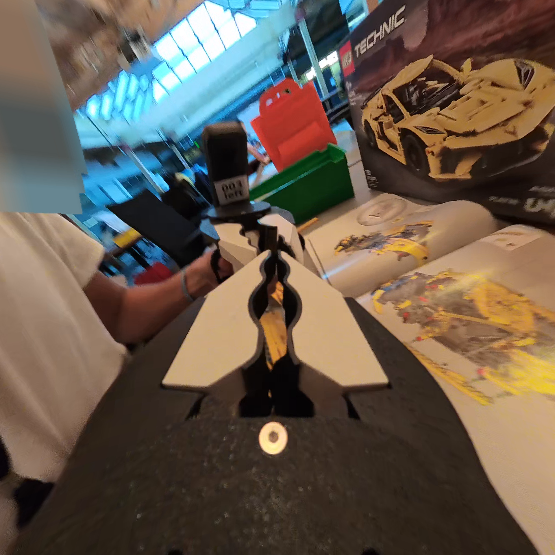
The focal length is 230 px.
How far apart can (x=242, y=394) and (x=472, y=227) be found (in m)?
0.304

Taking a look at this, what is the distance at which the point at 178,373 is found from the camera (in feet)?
0.219

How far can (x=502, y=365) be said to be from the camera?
0.170 meters

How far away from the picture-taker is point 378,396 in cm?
6.1

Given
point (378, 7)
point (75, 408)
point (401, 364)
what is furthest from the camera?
point (378, 7)

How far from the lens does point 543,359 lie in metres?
0.161

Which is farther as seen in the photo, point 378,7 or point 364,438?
point 378,7

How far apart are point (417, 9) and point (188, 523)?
1.416 feet

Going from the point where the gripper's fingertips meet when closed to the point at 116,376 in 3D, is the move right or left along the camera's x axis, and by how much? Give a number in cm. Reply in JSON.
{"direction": "left", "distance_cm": 24.4}

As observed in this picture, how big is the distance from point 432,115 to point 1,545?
628 millimetres

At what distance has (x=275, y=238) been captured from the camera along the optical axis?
178 millimetres

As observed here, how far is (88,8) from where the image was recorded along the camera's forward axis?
10.925ft

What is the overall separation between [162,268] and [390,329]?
351.5cm

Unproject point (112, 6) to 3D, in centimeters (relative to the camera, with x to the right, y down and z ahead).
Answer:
(-241.6, -398.2, 341.8)

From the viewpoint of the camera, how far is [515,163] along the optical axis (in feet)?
0.783

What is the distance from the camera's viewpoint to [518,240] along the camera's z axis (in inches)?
8.37

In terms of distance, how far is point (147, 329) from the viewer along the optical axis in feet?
1.298

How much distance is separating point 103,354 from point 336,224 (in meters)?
0.455

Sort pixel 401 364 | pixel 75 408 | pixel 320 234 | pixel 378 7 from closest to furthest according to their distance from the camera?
pixel 401 364 < pixel 75 408 < pixel 378 7 < pixel 320 234

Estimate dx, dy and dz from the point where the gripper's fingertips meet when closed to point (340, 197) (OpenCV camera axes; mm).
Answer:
(150, -175, 399)

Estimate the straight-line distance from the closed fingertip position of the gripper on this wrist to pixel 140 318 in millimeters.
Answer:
335

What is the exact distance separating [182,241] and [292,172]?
84.6 cm

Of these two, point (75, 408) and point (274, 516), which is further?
point (75, 408)

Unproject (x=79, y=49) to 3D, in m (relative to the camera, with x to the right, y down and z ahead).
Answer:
(-3.151, -3.624, 3.703)

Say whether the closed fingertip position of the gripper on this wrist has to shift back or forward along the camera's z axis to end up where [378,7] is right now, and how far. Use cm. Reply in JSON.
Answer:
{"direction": "forward", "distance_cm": 14.7}

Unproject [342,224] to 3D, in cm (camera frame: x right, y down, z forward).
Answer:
(13.0, -10.7, 47.0)

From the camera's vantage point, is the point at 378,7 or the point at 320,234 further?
the point at 320,234
